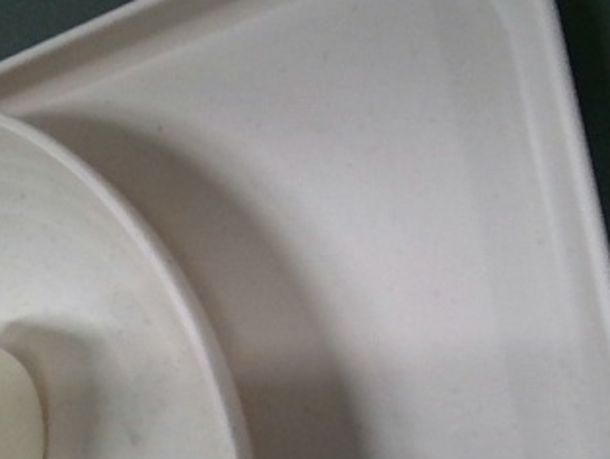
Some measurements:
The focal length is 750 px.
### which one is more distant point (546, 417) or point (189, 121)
point (189, 121)

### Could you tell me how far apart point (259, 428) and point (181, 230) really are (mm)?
50

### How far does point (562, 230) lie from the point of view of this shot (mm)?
142

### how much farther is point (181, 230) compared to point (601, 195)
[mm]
37

